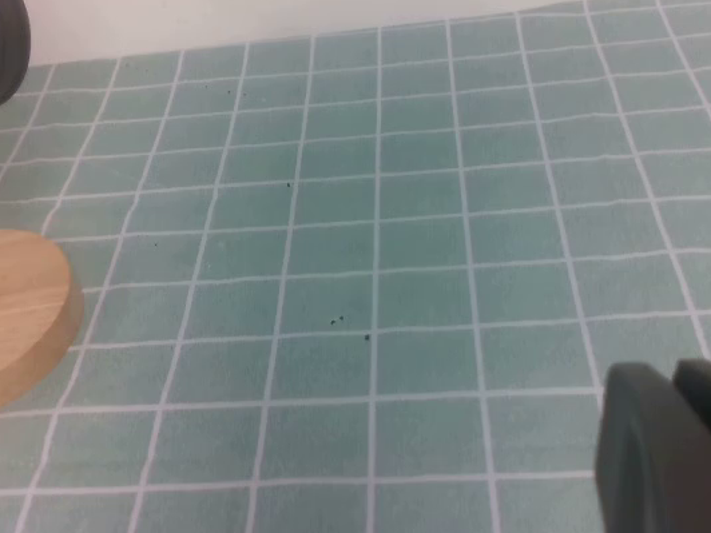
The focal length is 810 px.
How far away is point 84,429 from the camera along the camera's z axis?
365 mm

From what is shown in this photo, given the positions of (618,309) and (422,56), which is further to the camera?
(422,56)

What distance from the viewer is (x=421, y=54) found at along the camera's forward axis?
1.858ft

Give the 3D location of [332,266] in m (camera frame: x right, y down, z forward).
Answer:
(-0.012, 0.000, 0.420)

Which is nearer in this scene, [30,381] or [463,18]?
[30,381]

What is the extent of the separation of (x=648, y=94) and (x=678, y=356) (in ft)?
0.68

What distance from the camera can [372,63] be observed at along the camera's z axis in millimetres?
567

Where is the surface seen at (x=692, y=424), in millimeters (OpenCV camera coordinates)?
(39, 18, 94)

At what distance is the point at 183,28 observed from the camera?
60.9 centimetres

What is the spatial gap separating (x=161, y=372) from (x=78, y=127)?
24.1 cm

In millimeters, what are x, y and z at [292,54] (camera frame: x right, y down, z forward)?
(-46, -155, 591)

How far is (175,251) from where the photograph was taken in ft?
1.46

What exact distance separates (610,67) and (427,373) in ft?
0.90

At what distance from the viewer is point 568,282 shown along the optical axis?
0.39 m

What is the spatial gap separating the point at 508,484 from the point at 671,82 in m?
0.30

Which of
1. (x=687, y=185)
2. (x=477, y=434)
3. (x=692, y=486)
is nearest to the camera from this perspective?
(x=692, y=486)

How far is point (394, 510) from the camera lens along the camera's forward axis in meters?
0.32

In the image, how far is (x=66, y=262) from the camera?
1.404 ft

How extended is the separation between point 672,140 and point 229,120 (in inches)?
10.78

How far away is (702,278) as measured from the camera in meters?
0.39

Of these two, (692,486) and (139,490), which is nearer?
(692,486)

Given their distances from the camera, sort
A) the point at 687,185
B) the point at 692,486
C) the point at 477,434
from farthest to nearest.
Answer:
the point at 687,185
the point at 477,434
the point at 692,486

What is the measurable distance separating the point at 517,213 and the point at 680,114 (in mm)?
129
